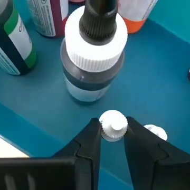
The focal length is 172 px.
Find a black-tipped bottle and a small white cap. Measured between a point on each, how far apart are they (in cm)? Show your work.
Black-tipped bottle: at (94, 58), depth ≈ 7.3 cm
Small white cap: at (112, 125), depth ≈ 9.5 cm
Difference across the image ≈ 3.4 cm
Depth difference = 9.5 - 7.3 = 2.2 cm
Distance = sqrt(difference across the image^2 + depth difference^2) = sqrt(3.4^2 + 2.2^2) = 4.0 cm
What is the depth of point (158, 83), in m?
0.184
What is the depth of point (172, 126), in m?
0.175
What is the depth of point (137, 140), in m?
0.075
